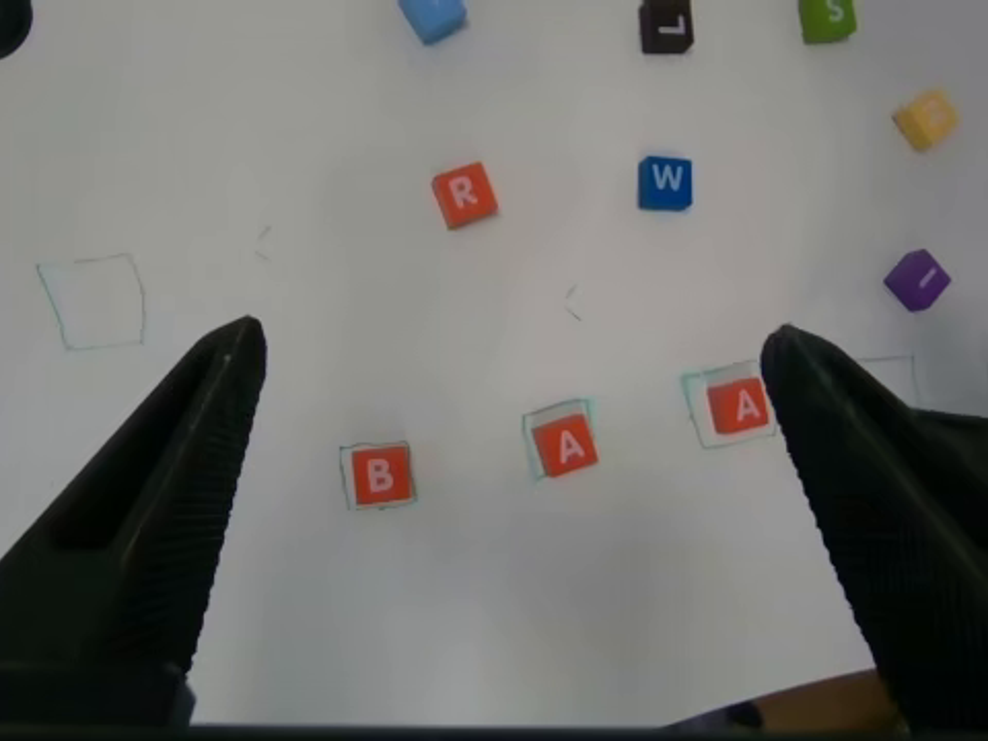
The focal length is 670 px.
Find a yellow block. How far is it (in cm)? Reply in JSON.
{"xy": [927, 118], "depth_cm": 44.8}
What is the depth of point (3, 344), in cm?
35.2
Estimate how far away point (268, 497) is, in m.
0.37
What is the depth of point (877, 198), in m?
0.46
